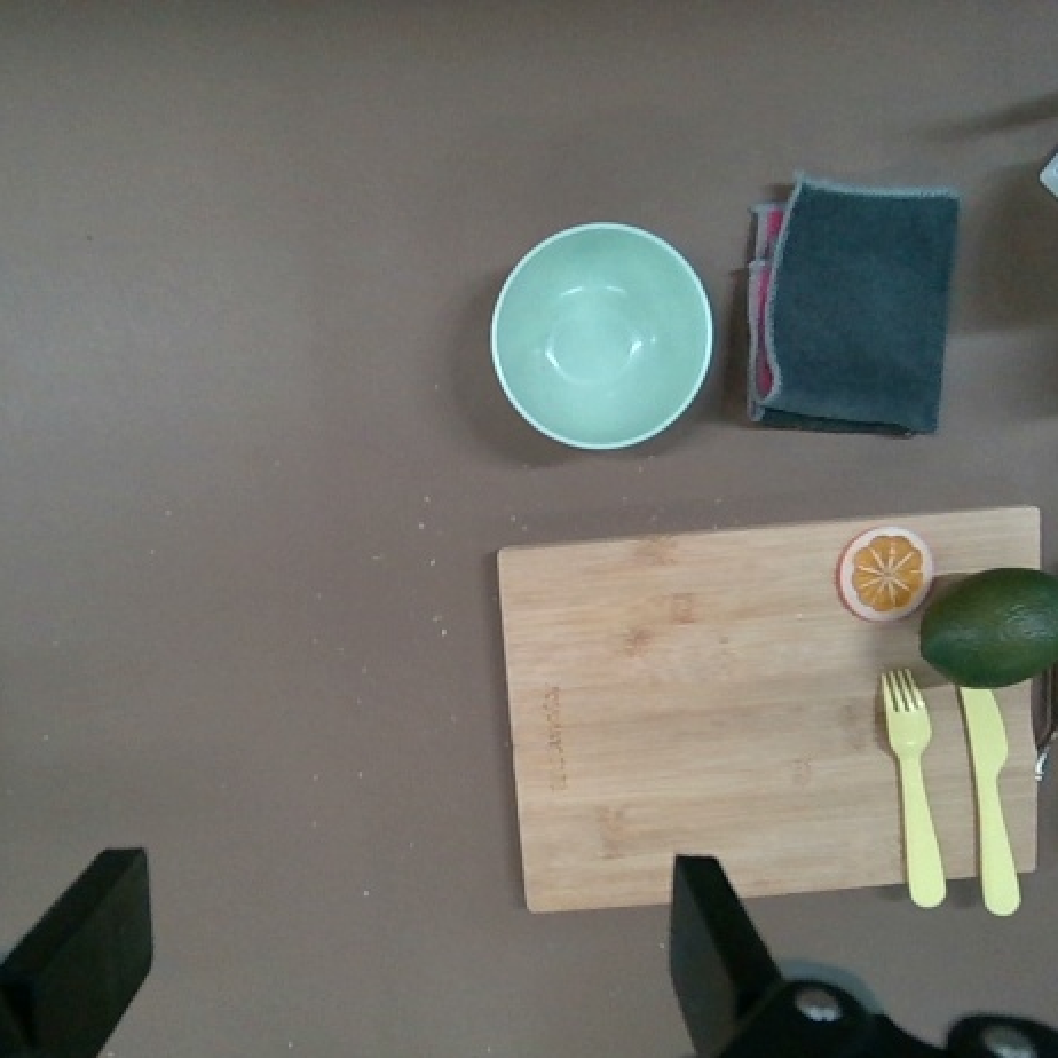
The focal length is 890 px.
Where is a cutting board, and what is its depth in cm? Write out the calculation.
Pixel: (697, 715)
Opposite edges: (766, 528), (797, 891)
Span in the image = sqrt((797 - 766)^2 + (891 - 528)^2) = 364 px
Physical span ≈ 23.6 cm
Distance = focal length * physical span / span in the image = 890 * 23.6 / 364 = 57.7 cm
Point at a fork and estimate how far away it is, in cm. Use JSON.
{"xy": [908, 720], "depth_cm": 53.6}
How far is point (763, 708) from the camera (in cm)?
54.6
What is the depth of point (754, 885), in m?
0.564
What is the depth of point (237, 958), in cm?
58.7
